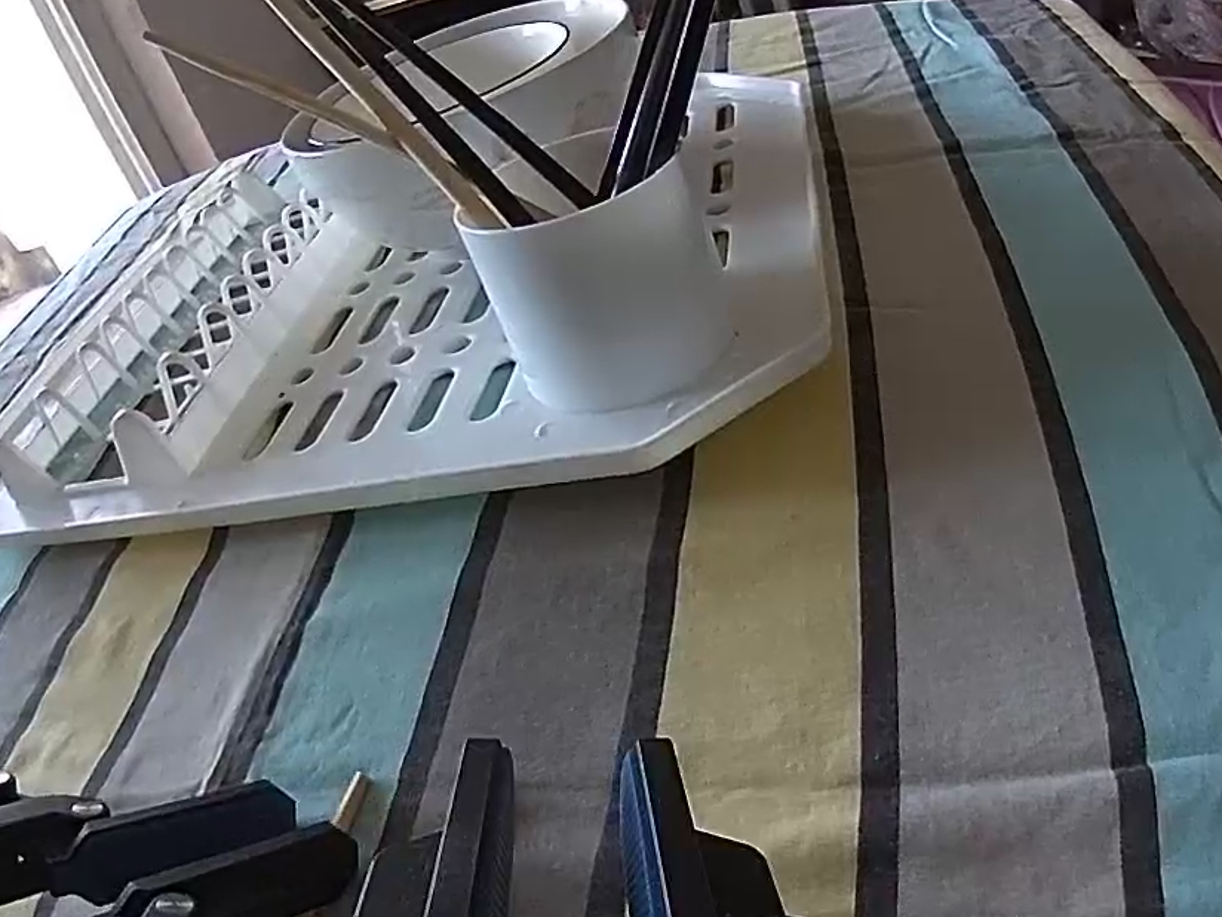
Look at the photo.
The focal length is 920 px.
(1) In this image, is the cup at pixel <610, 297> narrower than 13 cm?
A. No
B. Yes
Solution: B. Yes
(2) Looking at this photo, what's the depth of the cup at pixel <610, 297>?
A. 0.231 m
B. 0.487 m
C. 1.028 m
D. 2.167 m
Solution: A. 0.231 m
